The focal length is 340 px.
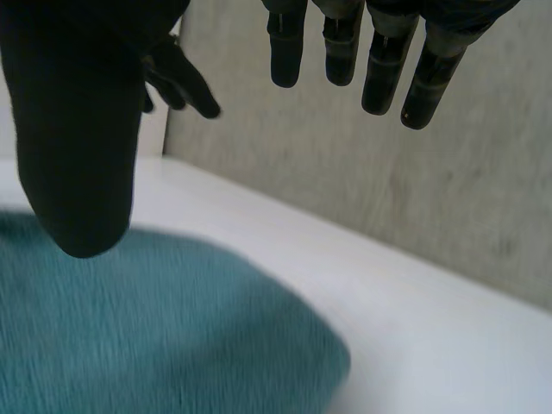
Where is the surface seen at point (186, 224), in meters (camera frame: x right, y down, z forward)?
(-0.131, 0.031, 0.515)

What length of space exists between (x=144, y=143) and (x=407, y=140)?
0.60 meters

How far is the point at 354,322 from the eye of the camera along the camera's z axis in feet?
1.24

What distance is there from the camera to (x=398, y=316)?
40.4 centimetres

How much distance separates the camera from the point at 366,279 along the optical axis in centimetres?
47.5

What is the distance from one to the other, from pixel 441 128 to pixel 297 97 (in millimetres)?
274

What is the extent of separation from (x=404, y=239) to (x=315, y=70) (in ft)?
1.17

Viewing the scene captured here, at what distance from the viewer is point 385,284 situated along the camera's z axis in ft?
1.55

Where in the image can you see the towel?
[147, 328]

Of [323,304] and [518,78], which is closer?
[323,304]

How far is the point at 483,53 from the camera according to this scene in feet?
1.65

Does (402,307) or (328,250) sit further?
(328,250)

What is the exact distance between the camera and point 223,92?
773 millimetres

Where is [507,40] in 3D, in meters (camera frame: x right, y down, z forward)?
(0.338, -0.237, 0.484)

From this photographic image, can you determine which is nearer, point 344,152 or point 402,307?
point 402,307

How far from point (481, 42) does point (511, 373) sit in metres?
0.45

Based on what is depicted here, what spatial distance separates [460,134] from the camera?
1.745ft

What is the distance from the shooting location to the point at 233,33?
0.74 meters
